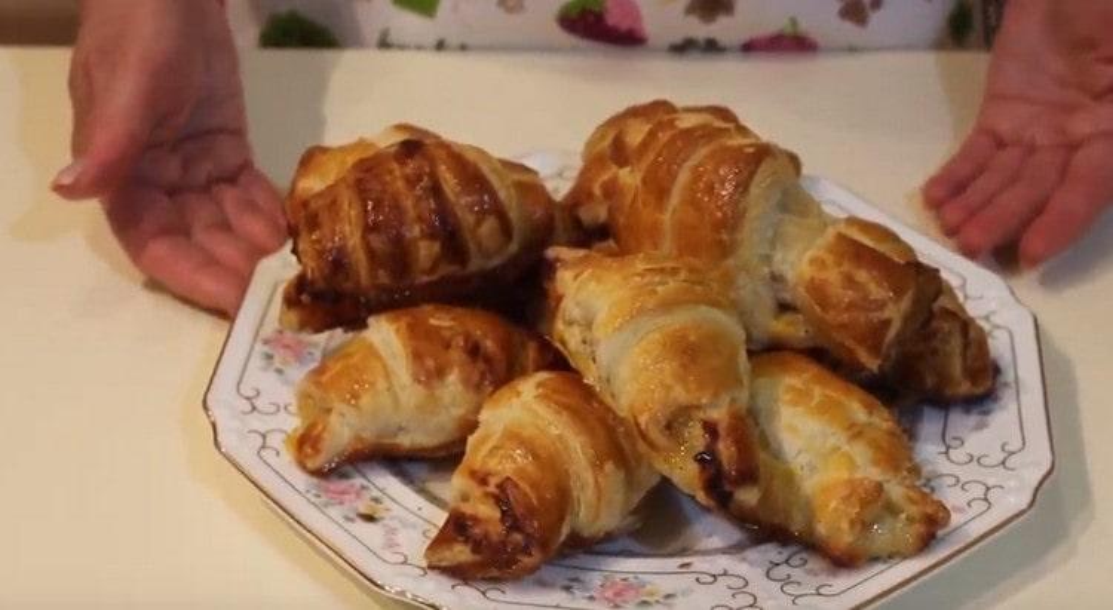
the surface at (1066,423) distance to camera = 74 centimetres
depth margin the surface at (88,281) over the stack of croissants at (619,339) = 15 centimetres
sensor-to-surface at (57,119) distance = 90 centimetres
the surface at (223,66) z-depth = 87 centimetres
